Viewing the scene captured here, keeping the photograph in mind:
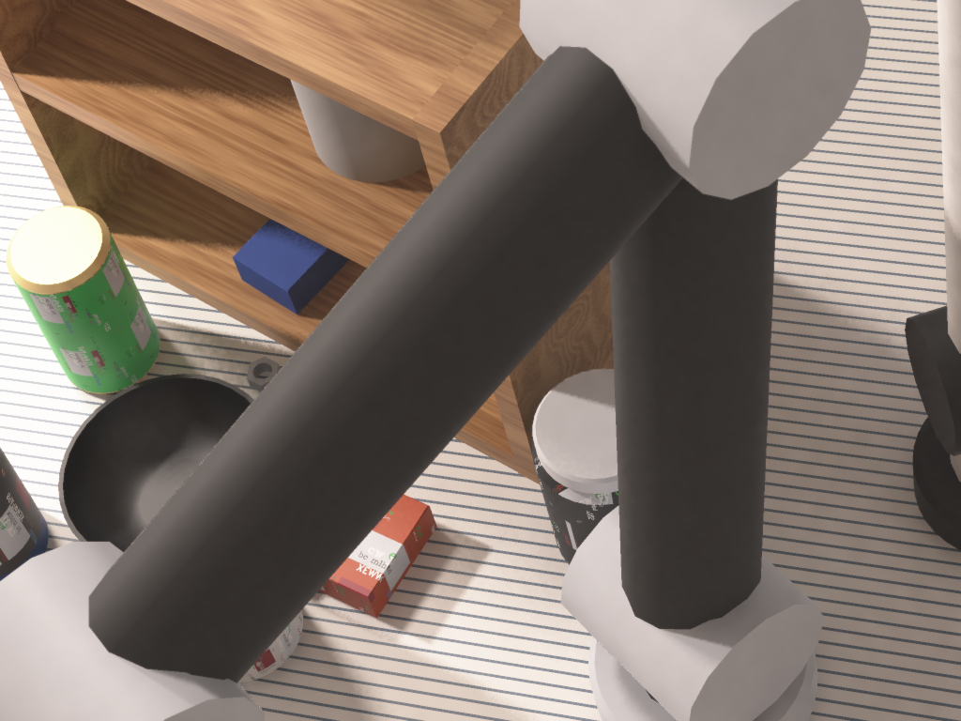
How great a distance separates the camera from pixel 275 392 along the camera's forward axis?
1.05 m

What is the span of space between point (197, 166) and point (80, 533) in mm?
235

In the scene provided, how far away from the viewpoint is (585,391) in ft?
4.66

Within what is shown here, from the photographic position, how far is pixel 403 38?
50.62 inches

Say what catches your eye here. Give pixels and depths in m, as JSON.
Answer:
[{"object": "can", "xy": [83, 299], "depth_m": 1.537}, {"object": "block", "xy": [286, 265], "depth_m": 1.601}]

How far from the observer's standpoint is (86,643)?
1.07m

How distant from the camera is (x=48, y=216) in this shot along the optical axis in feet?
5.10

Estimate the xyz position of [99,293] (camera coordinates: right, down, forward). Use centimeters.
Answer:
(-23.3, -4.1, 154.2)

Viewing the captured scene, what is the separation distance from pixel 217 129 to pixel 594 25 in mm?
533

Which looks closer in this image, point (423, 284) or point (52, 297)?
point (423, 284)

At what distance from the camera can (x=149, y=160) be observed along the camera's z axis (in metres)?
1.70

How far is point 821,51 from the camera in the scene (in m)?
0.99

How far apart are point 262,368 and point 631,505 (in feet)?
1.38

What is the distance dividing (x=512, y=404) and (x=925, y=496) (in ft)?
0.80

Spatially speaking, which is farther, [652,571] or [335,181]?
[335,181]

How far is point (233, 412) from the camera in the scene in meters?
1.57

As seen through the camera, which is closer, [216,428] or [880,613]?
[880,613]

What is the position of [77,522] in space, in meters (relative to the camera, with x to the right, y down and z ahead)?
(-0.245, 0.099, 1.535)
